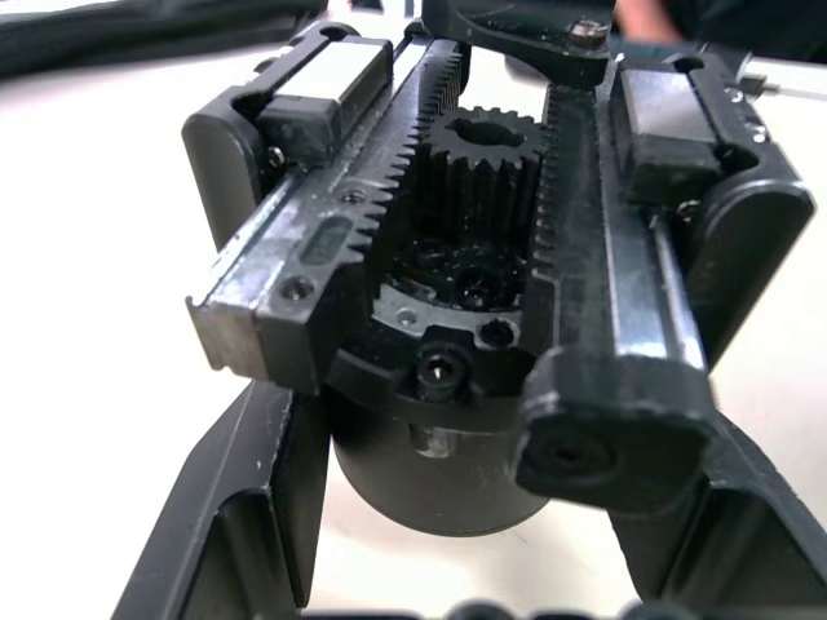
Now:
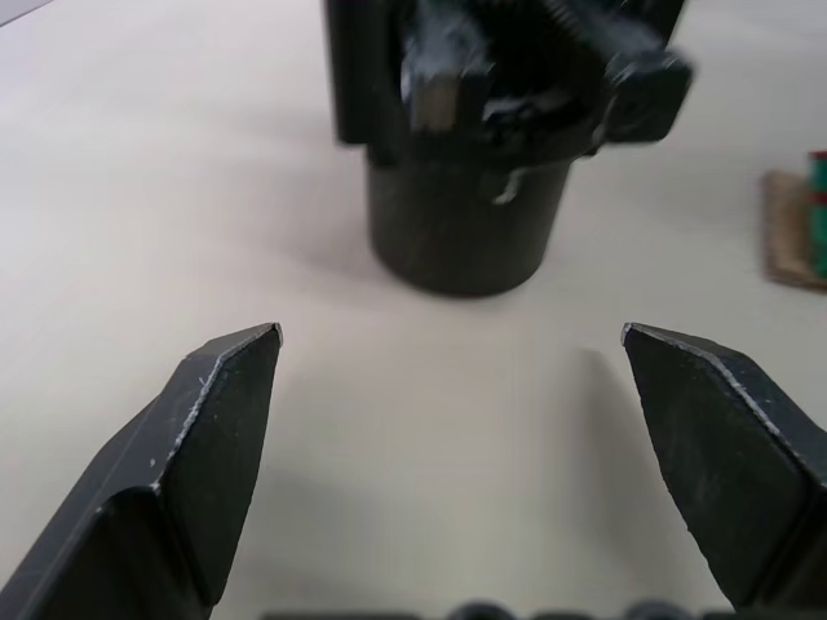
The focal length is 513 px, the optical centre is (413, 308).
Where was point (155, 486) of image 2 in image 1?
on the gripper
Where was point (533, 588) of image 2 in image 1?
out of view
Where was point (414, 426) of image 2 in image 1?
out of view
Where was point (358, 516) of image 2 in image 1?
out of view
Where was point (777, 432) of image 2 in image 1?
on the gripper
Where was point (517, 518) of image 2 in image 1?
out of view
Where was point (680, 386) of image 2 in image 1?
on the gripper
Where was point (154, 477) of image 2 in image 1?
on the gripper
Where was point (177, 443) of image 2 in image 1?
on the gripper
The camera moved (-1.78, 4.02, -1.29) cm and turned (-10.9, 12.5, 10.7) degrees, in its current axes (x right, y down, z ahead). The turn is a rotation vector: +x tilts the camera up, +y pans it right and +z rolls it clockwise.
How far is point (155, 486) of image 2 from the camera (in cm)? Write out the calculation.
Match in image 1: it moves with the camera, so can't triangulate
Depth by eye ≈ 5.6 cm
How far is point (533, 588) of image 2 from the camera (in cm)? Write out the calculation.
Match in image 1: out of view, so can't triangulate
Depth by eye ≈ 8.0 cm
